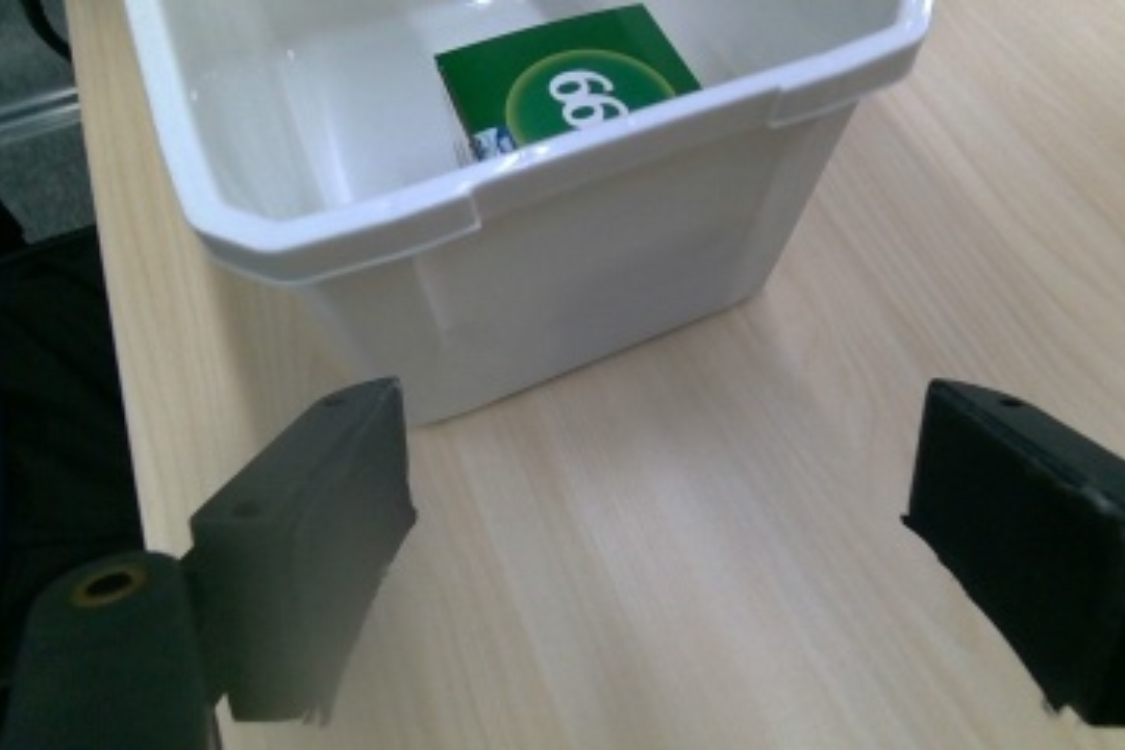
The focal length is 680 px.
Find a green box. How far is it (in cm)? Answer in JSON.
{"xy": [560, 76], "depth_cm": 21.4}
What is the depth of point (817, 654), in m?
0.224
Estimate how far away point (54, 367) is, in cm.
32.9
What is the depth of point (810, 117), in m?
0.163
